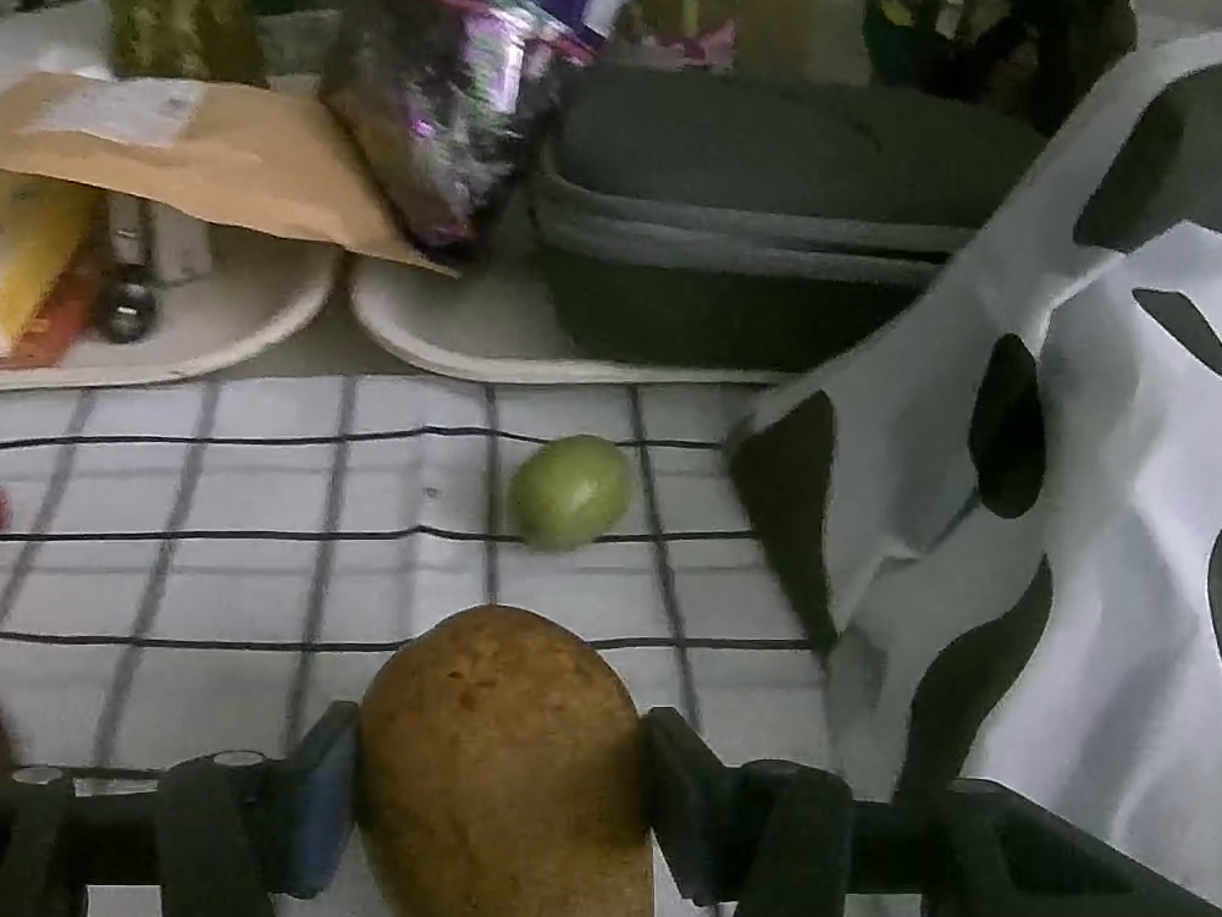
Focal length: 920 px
Operator: To keep a napkin apart from the cow-print cloth @ (x=1188, y=449), which side of the photo, left or right, should it be placed on?
Robot: left
Operator: If y increases upward from the bottom of the image, is the y of the long brown-yellow mango minus the y of the small green fruit @ (x=569, y=492) negative or positive?
Robot: negative
